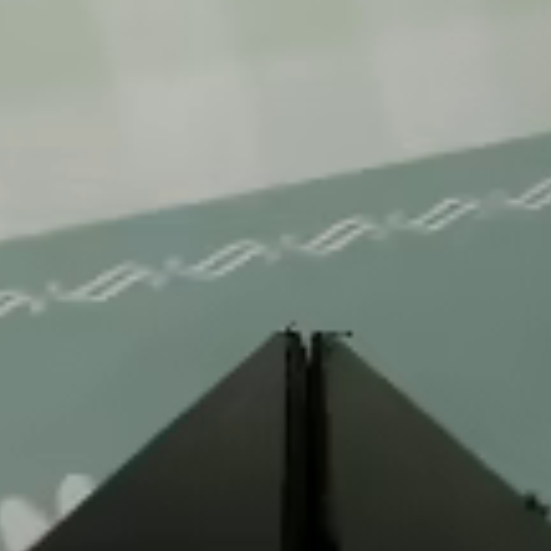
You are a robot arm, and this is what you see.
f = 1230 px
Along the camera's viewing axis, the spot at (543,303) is 39 centimetres out.
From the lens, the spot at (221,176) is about 37 centimetres away.
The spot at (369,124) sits 38 centimetres from the camera.
